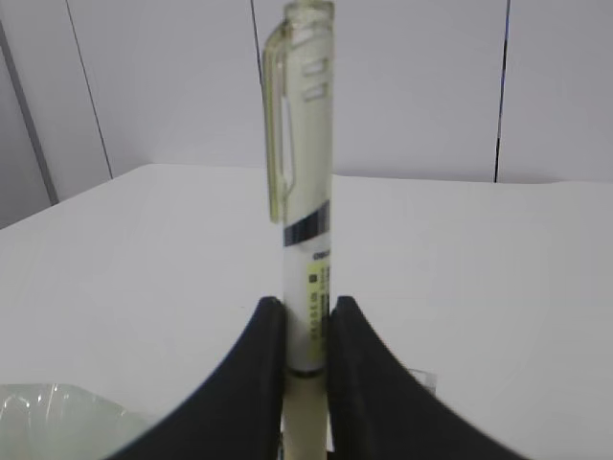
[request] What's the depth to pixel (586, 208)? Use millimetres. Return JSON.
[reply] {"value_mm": 613}
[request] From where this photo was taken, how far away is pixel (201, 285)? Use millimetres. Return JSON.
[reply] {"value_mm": 521}
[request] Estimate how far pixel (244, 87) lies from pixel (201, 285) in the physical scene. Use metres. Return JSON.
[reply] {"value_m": 0.457}
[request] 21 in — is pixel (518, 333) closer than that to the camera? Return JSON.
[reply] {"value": true}
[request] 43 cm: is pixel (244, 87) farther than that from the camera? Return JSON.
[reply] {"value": true}
